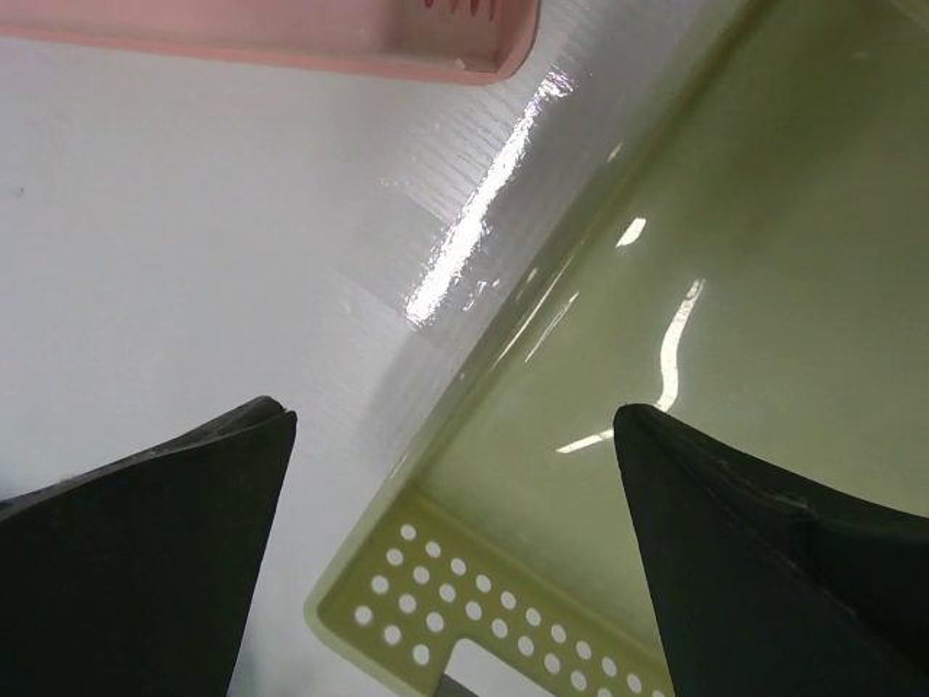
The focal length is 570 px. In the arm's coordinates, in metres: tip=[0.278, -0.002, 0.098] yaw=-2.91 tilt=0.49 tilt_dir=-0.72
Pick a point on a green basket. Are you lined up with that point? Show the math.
Green basket: pixel (688, 291)
Spot straight below the gripper: (523, 290)
Gap right in the picture ≈ 0.062 m
Gap up in the picture ≈ 0.007 m
Picture right, in the arm's axes = (cos(yaw), sin(yaw)) = (cos(-2.91), sin(-2.91)) = (-0.973, -0.230)
Picture up, in the arm's axes = (-sin(yaw), cos(yaw)) = (0.230, -0.973)
Move = gap right × picture right + gap up × picture up = 0.062 × (-0.973, -0.230) + 0.007 × (0.230, -0.973) = (-0.059, -0.021) m
New position = tip + move = (0.278, -0.002) + (-0.059, -0.021) = (0.219, -0.023) m
Length of the move = √((-0.059)² + (-0.021)²) = 0.063 m
Lined up (within 0.02 m)? 0.063 ≥ 0.02, so no
